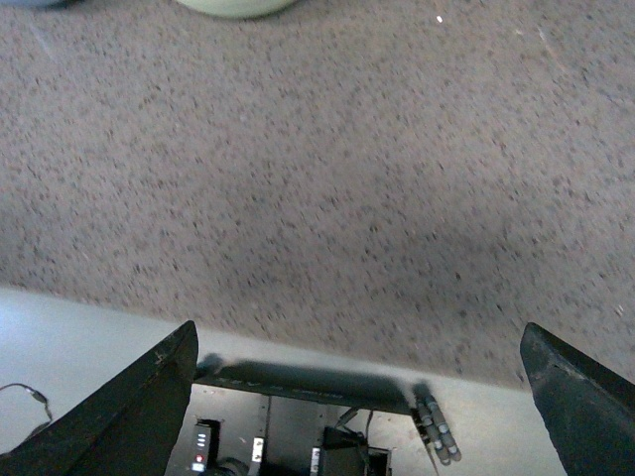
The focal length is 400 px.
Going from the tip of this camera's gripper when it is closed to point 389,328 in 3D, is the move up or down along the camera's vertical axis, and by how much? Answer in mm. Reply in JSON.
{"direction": "down", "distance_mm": 20}

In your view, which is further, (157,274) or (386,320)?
(157,274)

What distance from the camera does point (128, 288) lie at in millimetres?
219

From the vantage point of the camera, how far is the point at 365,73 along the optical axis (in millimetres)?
213

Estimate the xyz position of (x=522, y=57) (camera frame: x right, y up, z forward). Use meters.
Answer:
(0.105, 0.096, 0.201)

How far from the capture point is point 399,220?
200mm

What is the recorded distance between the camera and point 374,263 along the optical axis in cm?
20.0

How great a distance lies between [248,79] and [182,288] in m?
0.12

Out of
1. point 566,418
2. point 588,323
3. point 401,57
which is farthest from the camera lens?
point 401,57

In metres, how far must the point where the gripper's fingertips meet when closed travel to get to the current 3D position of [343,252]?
0.10

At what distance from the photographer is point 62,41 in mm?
248

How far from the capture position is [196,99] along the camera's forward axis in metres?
0.23

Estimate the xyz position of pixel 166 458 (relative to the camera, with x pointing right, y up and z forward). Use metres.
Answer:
(-0.033, -0.047, 0.084)

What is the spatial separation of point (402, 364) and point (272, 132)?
0.14 m

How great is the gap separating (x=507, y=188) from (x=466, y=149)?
1.11 inches

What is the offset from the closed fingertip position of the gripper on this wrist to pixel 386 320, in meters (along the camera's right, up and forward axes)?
(0.026, -0.016, 0.095)

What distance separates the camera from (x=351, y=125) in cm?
21.1

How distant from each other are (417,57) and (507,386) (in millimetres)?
172

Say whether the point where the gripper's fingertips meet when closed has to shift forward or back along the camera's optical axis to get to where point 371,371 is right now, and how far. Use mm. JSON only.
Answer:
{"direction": "forward", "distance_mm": 93}

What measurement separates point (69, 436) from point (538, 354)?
0.316 ft

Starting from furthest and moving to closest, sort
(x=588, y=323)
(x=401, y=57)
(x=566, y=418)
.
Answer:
(x=401, y=57) → (x=588, y=323) → (x=566, y=418)

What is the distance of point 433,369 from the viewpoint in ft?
0.62

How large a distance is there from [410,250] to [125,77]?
19.7 cm

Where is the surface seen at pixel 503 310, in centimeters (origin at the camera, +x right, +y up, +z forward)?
(8.8, -3.2, 18.7)

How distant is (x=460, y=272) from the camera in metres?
0.19

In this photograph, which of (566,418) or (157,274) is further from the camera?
(157,274)
